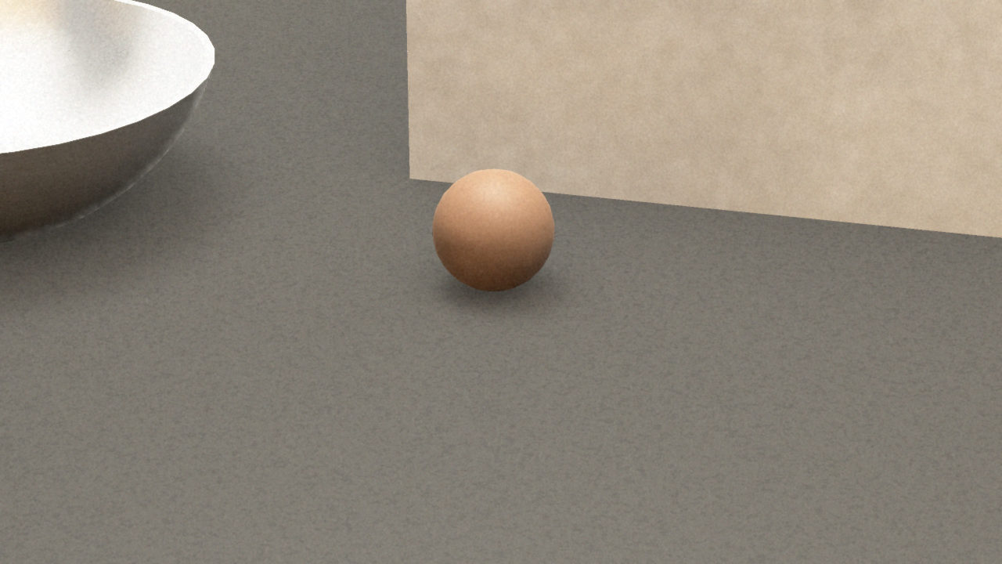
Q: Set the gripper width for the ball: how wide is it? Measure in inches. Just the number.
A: 1.4
